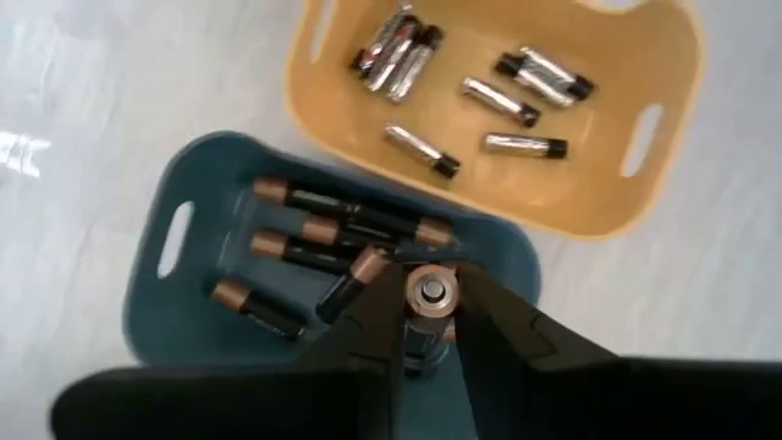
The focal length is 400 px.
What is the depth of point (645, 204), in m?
0.15
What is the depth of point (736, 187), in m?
0.22
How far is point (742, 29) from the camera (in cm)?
21.4
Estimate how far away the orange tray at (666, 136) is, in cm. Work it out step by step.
Real span ~ 15.5 cm
Opposite edges: (297, 119), (688, 119)
Span in pixels = 688 - 297 = 391 px
Distance = focal length * real span / span in pixels = 400 * 15.5 / 391 = 15.9 cm
